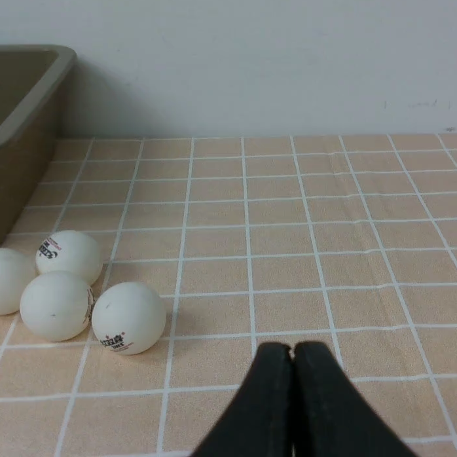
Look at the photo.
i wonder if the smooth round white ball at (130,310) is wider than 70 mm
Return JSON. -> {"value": false}
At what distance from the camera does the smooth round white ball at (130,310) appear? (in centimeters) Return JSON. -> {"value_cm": 31.8}
